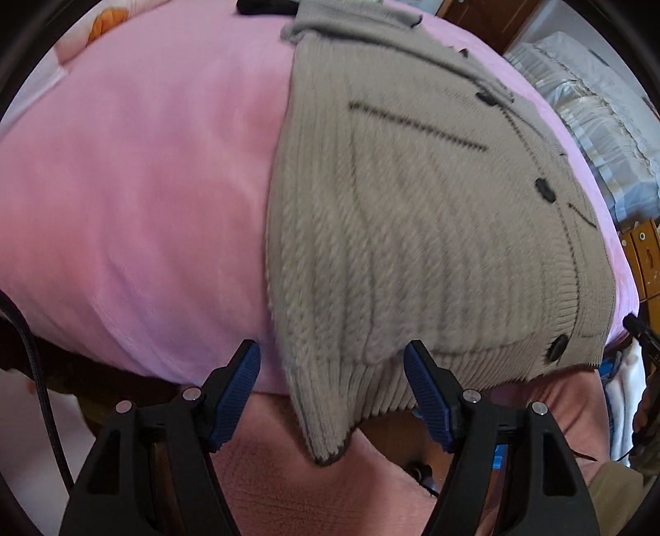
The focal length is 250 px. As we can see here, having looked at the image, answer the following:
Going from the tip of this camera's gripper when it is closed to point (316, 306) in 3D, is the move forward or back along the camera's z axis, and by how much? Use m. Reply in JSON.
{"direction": "back", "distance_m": 0.023}

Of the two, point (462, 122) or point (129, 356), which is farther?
point (462, 122)

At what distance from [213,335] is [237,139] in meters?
0.106

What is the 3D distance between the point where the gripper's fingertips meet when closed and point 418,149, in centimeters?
14.0

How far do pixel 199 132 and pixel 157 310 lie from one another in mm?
103

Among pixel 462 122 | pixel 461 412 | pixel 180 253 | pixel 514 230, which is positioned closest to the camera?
pixel 461 412

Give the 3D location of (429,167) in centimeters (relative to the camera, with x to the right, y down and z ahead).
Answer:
(6.7, -7.3, 14.4)

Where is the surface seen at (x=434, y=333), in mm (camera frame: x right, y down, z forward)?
(55, 28, 121)

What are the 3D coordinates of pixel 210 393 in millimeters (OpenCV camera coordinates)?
(-39, 38, 71)

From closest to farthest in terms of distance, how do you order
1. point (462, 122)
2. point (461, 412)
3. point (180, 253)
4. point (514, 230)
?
1. point (461, 412)
2. point (180, 253)
3. point (514, 230)
4. point (462, 122)

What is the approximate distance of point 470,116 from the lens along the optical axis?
0.187 meters

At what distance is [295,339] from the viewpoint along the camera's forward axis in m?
0.105

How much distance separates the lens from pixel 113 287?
9.5cm

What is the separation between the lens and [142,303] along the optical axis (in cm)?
10.1

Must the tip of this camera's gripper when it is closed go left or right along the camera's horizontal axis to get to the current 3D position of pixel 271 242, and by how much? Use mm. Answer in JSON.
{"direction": "left", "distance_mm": 24}

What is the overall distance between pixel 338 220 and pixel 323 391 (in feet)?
0.257

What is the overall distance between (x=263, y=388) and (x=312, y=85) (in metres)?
0.204

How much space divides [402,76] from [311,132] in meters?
0.160

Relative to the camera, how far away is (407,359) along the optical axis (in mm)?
107

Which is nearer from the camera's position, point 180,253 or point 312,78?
point 180,253

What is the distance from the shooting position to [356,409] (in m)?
0.119

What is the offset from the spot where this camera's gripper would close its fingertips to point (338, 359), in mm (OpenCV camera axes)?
(5, 2, -19)

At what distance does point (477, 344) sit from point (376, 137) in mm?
142

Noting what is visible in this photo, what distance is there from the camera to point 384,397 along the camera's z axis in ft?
0.399

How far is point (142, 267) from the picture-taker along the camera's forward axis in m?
0.099

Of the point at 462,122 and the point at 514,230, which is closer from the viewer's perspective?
the point at 514,230

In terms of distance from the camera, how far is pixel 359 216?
116mm
